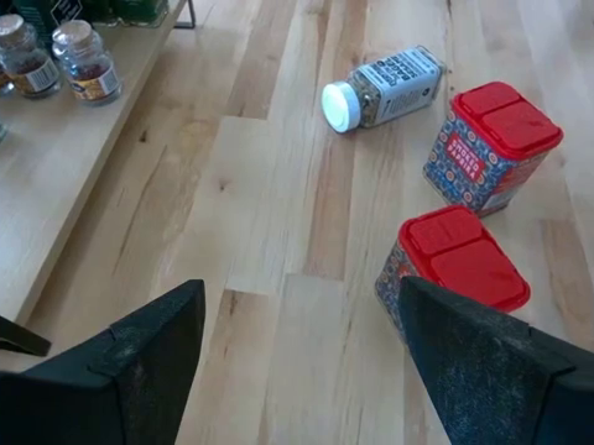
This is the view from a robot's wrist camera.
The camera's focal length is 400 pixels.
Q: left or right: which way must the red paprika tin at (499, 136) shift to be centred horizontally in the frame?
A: left
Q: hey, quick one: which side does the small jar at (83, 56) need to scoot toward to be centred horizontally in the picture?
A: right
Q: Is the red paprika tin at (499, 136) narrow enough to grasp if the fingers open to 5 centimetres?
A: no
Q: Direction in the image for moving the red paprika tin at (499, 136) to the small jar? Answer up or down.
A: up
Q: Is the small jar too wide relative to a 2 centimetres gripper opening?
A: yes
